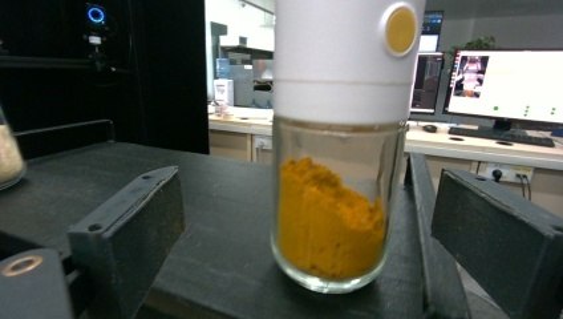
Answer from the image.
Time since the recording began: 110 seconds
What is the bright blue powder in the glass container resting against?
The powder is orange-yellow, not blue.
Estimate the distance from the camera to the jar located at <336, 165>.
0.12 m
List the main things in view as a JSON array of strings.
["glass container with a white top", "powder", "gripper fingers", "dark table", "computer monitors", "keyboard", "desk", "plant"]
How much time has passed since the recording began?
110 seconds
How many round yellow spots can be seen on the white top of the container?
There is one round yellow spot.
